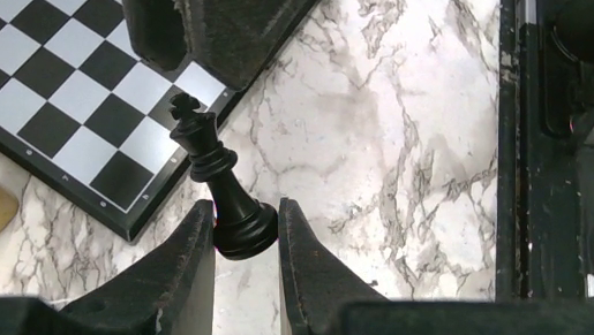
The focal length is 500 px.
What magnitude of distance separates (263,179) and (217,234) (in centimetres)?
25.8

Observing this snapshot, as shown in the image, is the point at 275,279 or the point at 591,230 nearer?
the point at 275,279

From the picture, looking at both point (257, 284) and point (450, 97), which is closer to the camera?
point (257, 284)

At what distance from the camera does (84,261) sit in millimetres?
330

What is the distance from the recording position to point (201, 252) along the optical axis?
0.330 feet

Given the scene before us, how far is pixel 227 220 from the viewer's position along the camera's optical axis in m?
0.13

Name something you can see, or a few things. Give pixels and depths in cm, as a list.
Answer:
- black king [213,175]: 12.8 cm

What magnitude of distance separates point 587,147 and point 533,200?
0.07 m

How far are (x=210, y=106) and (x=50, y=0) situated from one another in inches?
5.91

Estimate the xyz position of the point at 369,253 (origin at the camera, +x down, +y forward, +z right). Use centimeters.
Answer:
(6.2, 36.7, 5.2)

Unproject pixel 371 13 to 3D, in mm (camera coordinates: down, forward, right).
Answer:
(-135, 434, 65)

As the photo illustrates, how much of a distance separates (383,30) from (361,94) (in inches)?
2.66

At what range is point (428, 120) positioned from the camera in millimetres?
410

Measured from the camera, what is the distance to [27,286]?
0.32m

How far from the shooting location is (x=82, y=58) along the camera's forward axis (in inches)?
14.05

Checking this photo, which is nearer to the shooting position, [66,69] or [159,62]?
[159,62]

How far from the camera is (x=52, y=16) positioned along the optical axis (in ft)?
1.19

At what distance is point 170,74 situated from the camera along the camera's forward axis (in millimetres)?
364
